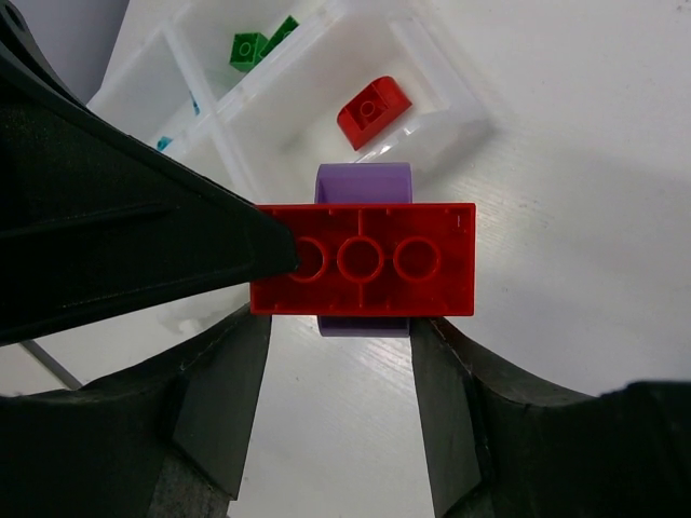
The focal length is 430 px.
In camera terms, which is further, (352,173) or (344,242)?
(352,173)

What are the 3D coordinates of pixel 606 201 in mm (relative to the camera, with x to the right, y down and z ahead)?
(182, -40, 303)

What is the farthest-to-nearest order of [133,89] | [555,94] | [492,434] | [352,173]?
[133,89] → [555,94] → [352,173] → [492,434]

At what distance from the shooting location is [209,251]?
4.45 inches

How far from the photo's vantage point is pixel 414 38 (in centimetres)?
32.8

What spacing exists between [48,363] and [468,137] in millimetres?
579

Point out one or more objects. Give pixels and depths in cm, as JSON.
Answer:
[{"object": "red brick", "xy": [371, 111], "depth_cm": 35.4}]

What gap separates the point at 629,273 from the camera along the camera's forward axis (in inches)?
11.60

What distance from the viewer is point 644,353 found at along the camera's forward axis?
28.9cm

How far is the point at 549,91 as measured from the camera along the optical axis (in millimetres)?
322

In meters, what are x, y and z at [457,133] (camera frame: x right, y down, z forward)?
(0.081, -0.097, 0.332)

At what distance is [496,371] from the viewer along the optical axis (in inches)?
3.33

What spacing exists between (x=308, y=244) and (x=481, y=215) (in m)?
0.25

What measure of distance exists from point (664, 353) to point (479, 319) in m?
0.12

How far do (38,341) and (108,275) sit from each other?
59.1 centimetres

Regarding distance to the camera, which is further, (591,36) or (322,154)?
(322,154)

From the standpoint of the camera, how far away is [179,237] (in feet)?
0.36

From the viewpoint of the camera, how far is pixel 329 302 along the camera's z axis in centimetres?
12.2
